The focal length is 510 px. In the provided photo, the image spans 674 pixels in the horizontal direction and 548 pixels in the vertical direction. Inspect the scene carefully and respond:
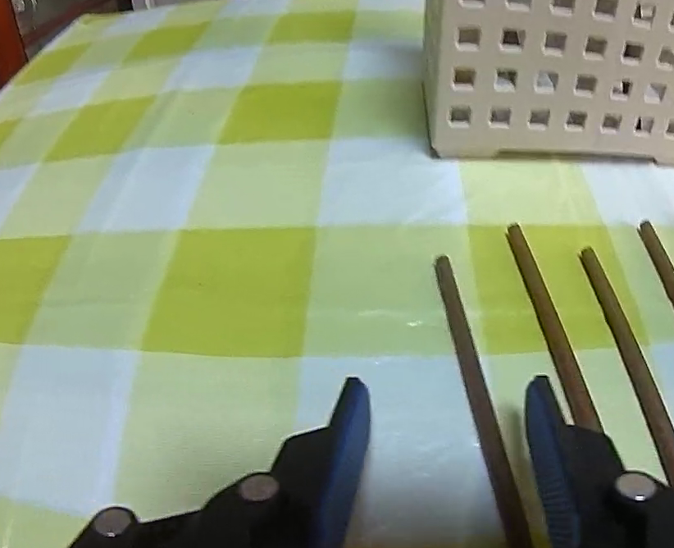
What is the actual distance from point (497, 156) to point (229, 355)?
141mm

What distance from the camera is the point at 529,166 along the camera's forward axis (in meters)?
0.206

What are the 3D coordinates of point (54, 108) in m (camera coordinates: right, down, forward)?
(-0.196, -0.106, 0.291)

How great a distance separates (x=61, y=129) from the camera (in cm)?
27.0

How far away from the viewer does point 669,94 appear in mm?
171

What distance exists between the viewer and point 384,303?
0.166 m

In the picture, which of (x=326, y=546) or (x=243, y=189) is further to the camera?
(x=243, y=189)

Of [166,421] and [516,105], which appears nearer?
[166,421]

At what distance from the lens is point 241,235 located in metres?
0.193

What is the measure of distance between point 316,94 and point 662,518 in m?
0.247

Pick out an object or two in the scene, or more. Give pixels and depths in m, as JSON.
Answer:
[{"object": "kitchen table", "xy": [41, 303], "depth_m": 0.180}]

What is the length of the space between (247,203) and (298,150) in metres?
0.039

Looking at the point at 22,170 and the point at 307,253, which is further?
the point at 22,170

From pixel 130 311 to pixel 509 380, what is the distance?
132 millimetres

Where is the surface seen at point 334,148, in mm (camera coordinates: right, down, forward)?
(-2, -56, 224)

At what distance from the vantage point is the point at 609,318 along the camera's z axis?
15.0 centimetres

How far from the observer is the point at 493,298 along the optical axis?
0.162m

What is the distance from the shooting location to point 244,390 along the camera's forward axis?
149 mm
